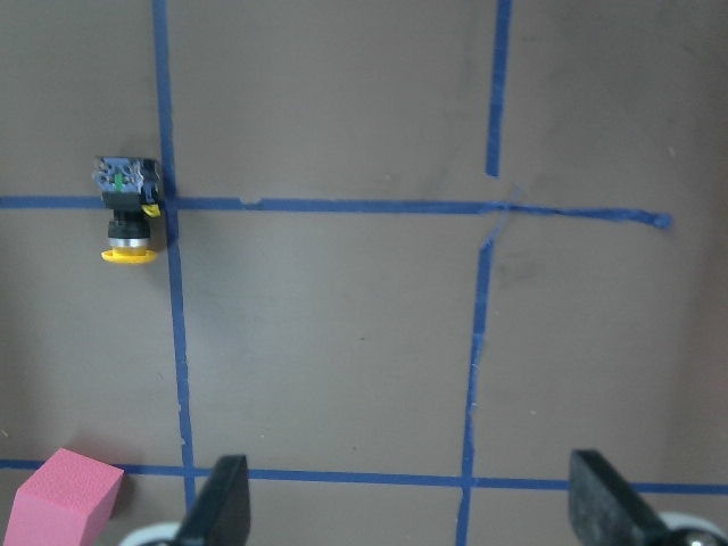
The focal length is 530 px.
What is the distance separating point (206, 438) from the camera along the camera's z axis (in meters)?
0.455

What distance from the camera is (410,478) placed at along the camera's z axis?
0.455 m

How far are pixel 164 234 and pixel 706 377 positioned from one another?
17.53 inches

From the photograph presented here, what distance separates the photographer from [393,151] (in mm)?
390

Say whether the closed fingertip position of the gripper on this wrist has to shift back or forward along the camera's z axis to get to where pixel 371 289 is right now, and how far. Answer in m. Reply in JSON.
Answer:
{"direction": "forward", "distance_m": 0.256}

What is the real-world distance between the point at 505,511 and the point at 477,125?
0.326 metres

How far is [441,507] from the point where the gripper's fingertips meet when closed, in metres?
0.339

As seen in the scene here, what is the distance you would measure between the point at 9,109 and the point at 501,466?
1.582 feet

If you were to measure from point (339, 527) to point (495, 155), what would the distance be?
1.132 ft

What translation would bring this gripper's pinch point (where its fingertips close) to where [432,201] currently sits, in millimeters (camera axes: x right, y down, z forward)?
(39, -113, 237)

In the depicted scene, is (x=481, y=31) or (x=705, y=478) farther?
(x=705, y=478)

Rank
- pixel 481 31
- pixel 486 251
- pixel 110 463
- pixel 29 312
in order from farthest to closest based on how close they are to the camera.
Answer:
pixel 110 463 → pixel 29 312 → pixel 486 251 → pixel 481 31

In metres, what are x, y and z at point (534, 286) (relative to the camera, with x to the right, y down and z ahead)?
(0.131, 0.009, 0.409)

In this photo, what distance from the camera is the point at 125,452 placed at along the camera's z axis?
1.515ft

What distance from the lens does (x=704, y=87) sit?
0.369 metres

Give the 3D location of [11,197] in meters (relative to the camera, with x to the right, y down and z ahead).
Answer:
(-0.277, -0.061, 0.412)

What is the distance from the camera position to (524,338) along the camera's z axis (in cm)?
42.0

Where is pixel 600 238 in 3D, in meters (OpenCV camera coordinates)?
(0.177, -0.028, 0.398)

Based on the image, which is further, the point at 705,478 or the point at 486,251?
the point at 705,478

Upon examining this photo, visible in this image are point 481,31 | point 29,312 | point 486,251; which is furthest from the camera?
point 29,312

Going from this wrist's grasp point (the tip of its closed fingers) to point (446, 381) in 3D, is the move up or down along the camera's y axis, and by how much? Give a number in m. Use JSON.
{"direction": "down", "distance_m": 0.030}

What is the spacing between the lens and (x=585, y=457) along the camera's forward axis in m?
0.138

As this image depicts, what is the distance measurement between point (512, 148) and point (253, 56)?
0.199 meters

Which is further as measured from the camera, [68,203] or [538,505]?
[538,505]

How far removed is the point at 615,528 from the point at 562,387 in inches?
12.99

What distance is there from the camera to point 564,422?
1.430 feet

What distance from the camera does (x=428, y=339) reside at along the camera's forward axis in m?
0.424
